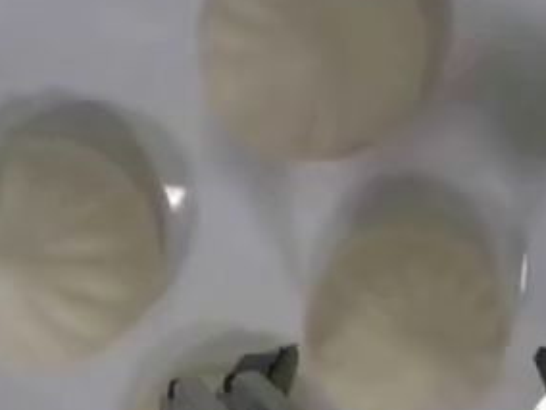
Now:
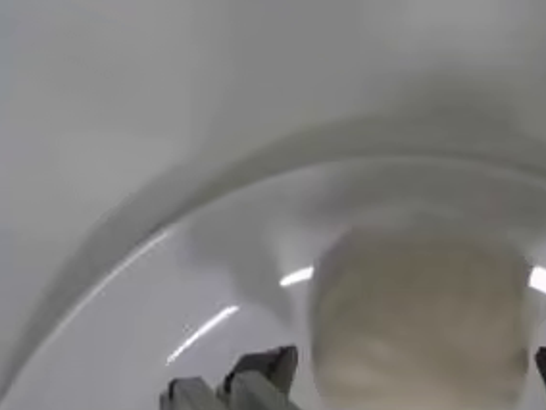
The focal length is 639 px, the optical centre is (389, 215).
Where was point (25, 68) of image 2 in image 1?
out of view
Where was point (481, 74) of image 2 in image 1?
out of view
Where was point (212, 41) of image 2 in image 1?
out of view
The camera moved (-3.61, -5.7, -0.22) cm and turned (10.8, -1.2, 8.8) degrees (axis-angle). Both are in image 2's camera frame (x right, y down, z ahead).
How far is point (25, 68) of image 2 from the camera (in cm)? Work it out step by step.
In image 1: out of view, so can't triangulate
Estimated depth ≈ 24.1 cm
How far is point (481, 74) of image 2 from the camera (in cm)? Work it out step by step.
In image 1: out of view, so can't triangulate
Estimated depth ≈ 25.8 cm
